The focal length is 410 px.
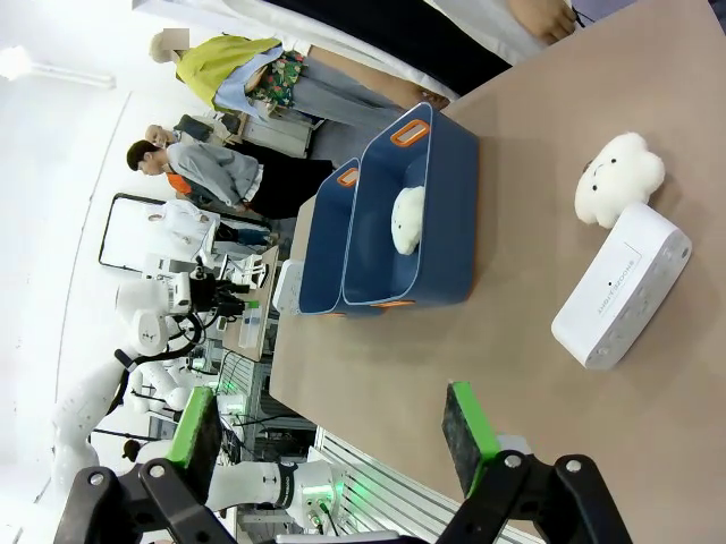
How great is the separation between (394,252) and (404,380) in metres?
0.21

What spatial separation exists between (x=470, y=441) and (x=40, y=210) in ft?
13.55

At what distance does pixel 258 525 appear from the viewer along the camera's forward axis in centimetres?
170.9

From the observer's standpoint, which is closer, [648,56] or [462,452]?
[462,452]

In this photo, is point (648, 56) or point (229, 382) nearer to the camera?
point (648, 56)

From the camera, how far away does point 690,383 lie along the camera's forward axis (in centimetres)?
25.5

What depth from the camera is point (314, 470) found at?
0.99 meters

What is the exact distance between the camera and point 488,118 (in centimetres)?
59.9

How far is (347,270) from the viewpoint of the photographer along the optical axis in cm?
63.8

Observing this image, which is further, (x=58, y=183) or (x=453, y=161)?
(x=58, y=183)

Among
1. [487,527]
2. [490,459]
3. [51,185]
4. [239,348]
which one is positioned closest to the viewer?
[487,527]

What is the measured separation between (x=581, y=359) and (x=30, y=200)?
165.07 inches

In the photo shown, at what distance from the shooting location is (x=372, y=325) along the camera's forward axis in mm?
792

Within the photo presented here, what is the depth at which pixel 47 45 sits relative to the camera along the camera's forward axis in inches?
102.65

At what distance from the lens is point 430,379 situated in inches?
23.27

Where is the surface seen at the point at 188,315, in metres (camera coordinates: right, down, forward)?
(-0.392, 0.080, 0.863)

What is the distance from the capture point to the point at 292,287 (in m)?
1.11

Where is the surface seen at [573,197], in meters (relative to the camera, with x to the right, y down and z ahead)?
(0.237, -0.093, 0.417)

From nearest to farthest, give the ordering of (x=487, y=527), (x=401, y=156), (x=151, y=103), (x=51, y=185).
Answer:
(x=487, y=527)
(x=401, y=156)
(x=51, y=185)
(x=151, y=103)

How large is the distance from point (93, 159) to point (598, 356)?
163.26 inches

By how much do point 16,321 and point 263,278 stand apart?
262.7 cm

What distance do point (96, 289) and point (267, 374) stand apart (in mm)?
2145

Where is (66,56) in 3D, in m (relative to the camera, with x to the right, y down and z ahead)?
(-2.897, -2.183, 2.803)
